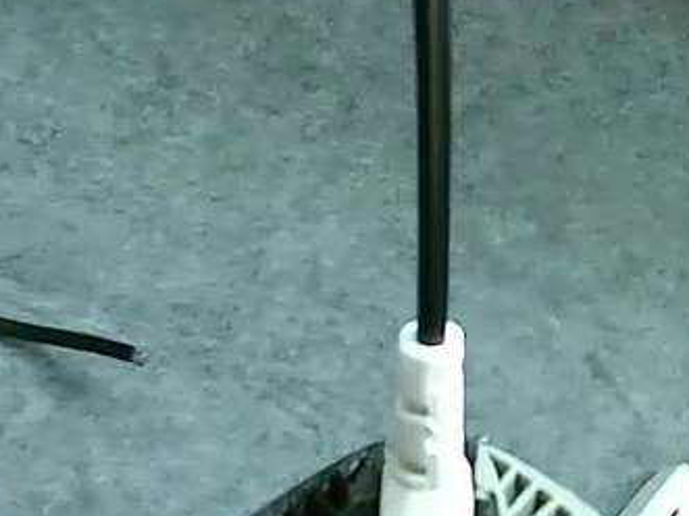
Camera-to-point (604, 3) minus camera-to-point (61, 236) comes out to 5.3 centimetres.
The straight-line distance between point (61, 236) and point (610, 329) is 18.4 centimetres.
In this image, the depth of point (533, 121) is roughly 34.1 centimetres.
